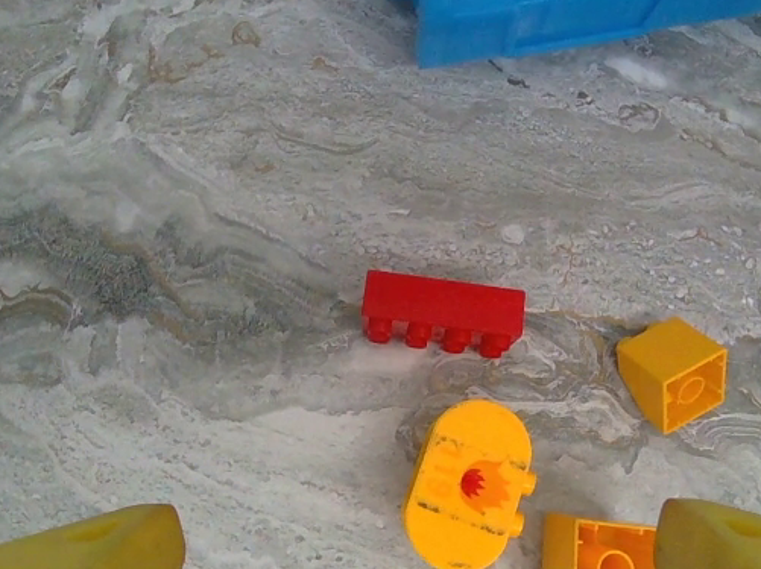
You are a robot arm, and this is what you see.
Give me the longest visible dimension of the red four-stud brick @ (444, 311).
6.4 centimetres
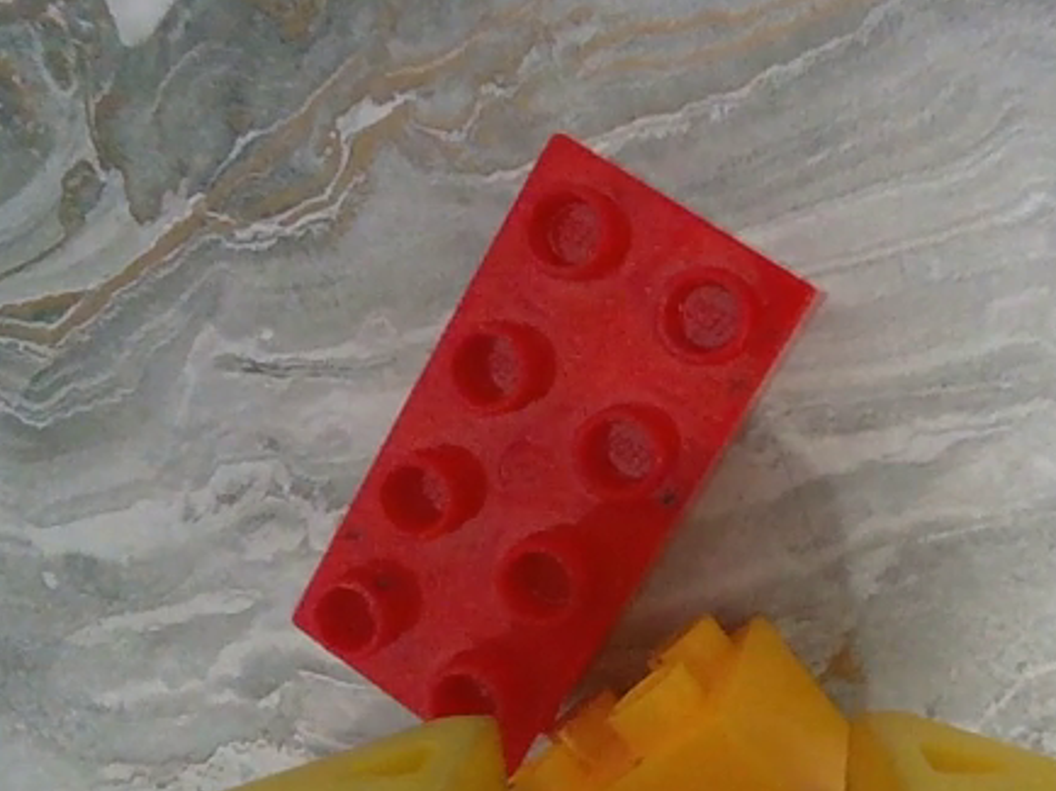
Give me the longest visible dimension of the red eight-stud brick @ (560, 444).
6.2 centimetres
